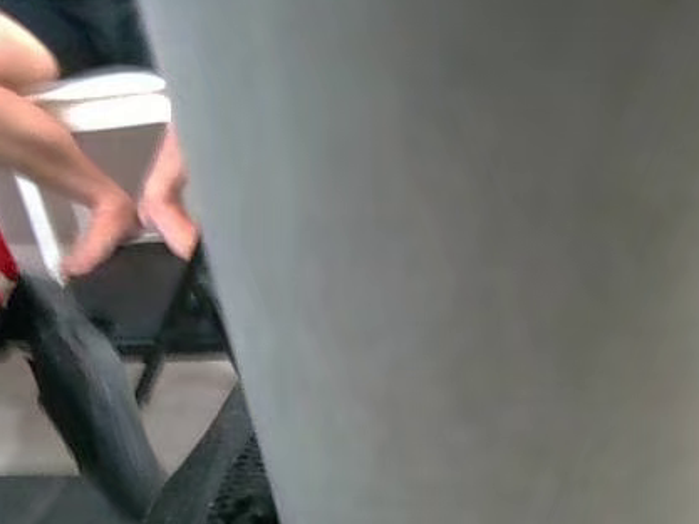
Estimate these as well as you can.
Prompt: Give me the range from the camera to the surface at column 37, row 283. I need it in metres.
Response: 0.191 metres

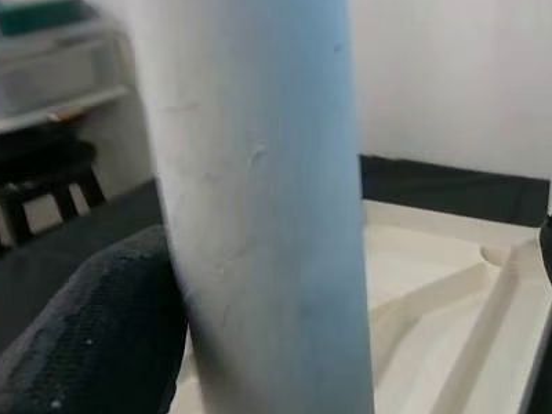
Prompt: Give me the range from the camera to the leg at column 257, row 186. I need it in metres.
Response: 0.072 metres

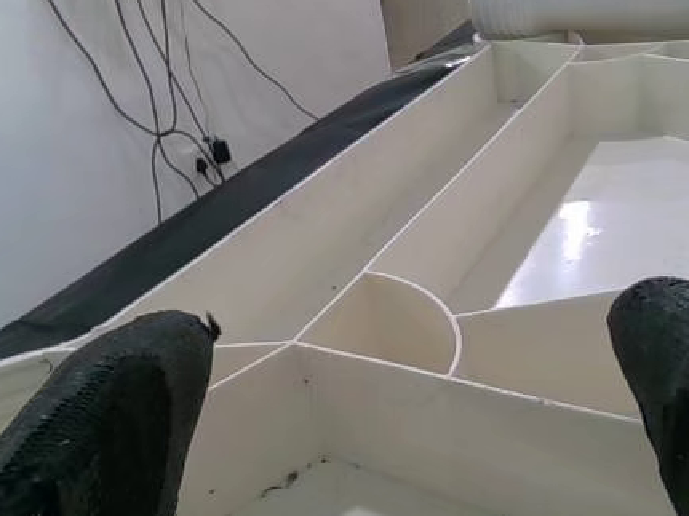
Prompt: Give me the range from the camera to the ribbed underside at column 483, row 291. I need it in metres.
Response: 0.186 metres

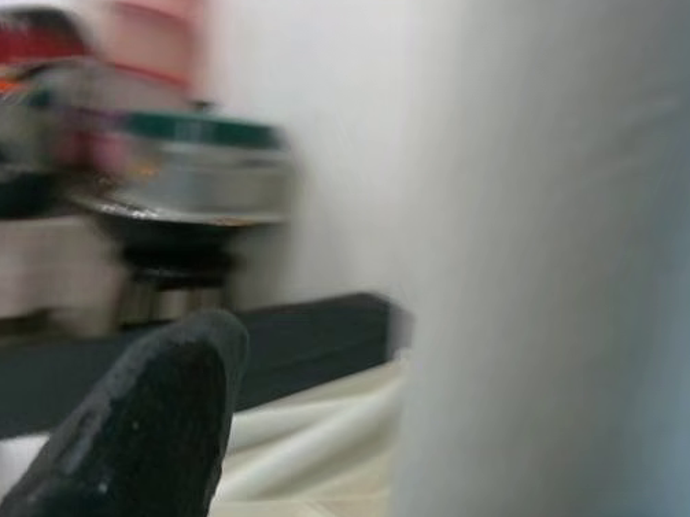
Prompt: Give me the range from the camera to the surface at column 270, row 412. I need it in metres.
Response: 0.494 metres

